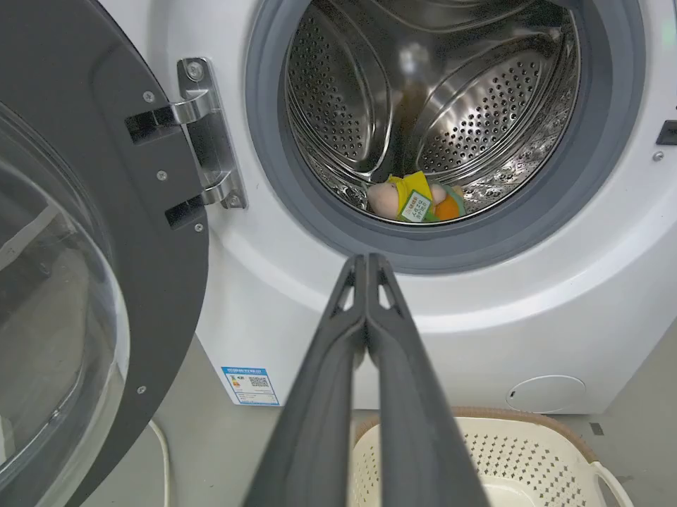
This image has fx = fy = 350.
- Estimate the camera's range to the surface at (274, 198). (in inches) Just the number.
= 14.4
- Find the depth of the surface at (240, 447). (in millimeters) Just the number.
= 579
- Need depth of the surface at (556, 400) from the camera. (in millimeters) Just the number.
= 493
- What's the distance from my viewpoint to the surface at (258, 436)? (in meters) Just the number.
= 0.587
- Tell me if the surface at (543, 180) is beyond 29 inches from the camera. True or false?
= False.
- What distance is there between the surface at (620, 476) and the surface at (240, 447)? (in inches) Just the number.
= 23.2
